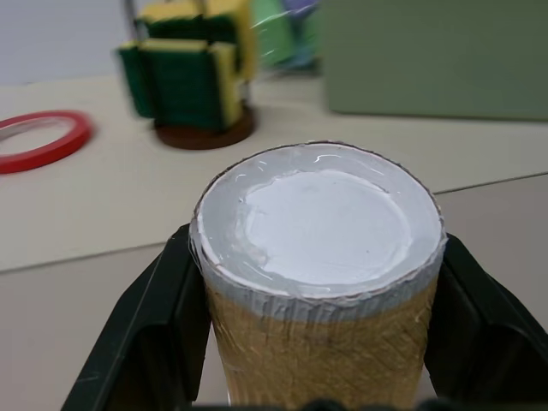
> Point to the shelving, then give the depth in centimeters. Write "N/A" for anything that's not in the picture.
N/A
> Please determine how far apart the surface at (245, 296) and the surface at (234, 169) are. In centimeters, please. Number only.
3.4
